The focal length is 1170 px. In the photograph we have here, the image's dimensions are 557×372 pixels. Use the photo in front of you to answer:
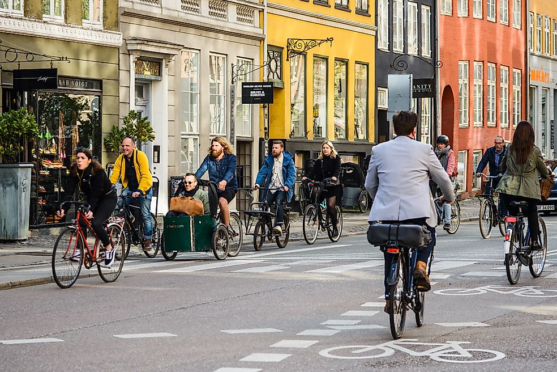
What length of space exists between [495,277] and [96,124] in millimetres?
12805

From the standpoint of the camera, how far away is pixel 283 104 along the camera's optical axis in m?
32.6

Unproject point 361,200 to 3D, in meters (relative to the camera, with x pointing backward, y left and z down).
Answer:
(-33.94, -2.42, 0.42)

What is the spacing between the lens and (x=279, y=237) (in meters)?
20.1

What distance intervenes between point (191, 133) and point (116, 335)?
63.8 ft

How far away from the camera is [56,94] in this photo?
23.8 metres

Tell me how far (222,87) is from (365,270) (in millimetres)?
15469

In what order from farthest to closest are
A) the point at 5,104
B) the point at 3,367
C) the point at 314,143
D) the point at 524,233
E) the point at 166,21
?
the point at 314,143 → the point at 166,21 → the point at 5,104 → the point at 524,233 → the point at 3,367

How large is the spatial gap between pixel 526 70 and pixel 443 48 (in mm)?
9126

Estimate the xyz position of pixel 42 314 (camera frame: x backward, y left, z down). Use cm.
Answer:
(-1110, 224, 122)

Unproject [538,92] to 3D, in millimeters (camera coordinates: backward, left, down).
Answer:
(-54411, -12072, -4331)

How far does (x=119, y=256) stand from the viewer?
47.7ft

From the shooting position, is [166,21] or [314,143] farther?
[314,143]

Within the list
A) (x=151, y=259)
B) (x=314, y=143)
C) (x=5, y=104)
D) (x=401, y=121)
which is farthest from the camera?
(x=314, y=143)

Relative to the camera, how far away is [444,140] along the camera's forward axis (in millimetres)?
22829

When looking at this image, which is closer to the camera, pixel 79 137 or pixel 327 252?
pixel 327 252

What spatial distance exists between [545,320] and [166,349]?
357 cm

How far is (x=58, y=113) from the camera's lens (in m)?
23.8

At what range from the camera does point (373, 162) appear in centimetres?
949

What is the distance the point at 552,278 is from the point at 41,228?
11723mm

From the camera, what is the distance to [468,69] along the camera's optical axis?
46503 millimetres

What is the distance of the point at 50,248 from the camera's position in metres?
19.8

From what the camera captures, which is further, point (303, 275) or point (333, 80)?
point (333, 80)
